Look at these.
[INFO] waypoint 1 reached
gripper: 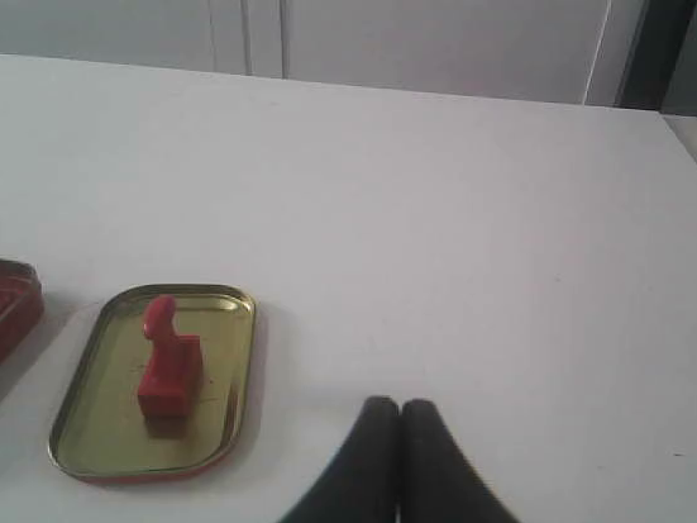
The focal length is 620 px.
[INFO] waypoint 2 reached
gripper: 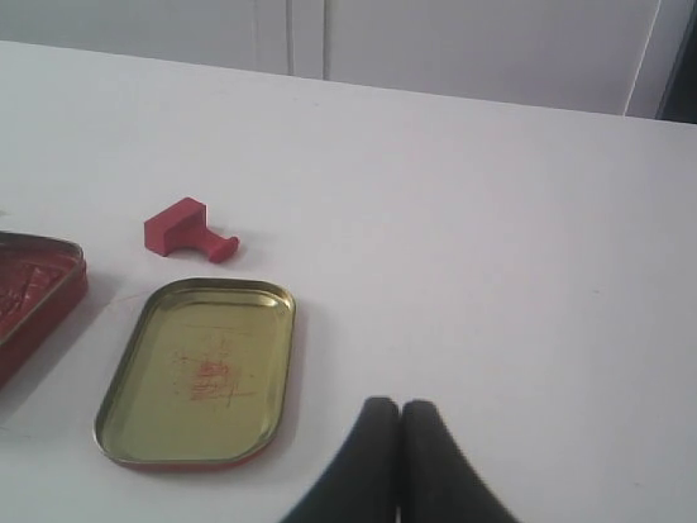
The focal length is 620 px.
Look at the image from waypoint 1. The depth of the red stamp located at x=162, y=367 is 13 in.
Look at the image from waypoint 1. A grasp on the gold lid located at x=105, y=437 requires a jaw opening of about 4 in.
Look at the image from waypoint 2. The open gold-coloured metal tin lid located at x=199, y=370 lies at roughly 14 in from the camera.
